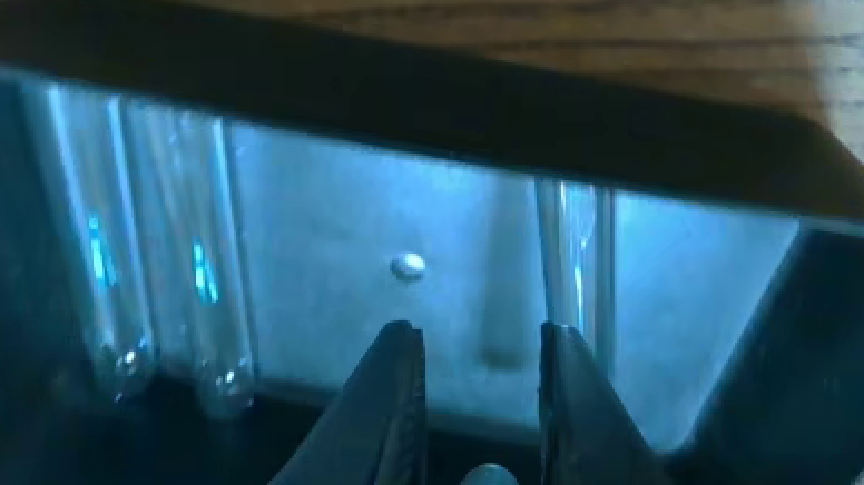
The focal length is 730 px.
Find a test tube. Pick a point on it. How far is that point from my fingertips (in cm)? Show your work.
Where the fingertips would meet: pixel (484, 369), depth ≈ 9.9 cm
Test tube: pixel (577, 205), depth ≈ 15.3 cm
Ahead = object depth − fingertip depth = 15.3 − 9.9 = 5.4 cm
Right of the fingertips ≈ 2.0 cm
Down from the fingertips ≈ -1.8 cm
Total distance = √(ahead² + right² + down²) = √(5.4² + 2.0² + (-1.8)²) = 6.0 cm
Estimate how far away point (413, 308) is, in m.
0.17
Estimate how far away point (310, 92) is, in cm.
10.8
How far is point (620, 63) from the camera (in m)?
0.14
